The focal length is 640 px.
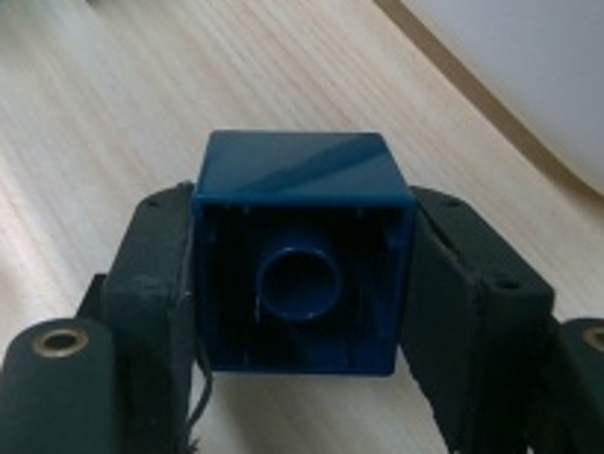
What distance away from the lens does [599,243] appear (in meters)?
0.135

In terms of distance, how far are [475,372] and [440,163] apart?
6.9 cm

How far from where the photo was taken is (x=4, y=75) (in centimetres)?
14.2

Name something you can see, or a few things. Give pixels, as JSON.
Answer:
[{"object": "dark blue brick", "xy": [296, 269]}]

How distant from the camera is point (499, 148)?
0.141 meters

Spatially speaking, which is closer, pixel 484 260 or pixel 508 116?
pixel 484 260

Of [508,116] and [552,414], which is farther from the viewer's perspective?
[508,116]

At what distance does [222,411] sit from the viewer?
118 millimetres

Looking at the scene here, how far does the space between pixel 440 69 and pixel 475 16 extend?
2.6 cm

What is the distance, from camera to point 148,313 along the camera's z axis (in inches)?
2.82

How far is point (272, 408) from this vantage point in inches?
4.71

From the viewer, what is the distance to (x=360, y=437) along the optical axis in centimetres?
12.0

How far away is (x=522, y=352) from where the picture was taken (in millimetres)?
76

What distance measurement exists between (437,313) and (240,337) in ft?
0.104

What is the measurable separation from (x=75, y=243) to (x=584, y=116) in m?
0.100

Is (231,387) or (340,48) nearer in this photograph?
(231,387)

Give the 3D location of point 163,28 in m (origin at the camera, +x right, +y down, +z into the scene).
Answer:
(-0.033, -0.047, 0.148)

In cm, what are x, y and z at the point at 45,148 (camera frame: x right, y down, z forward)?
(-5.7, -1.7, 13.6)
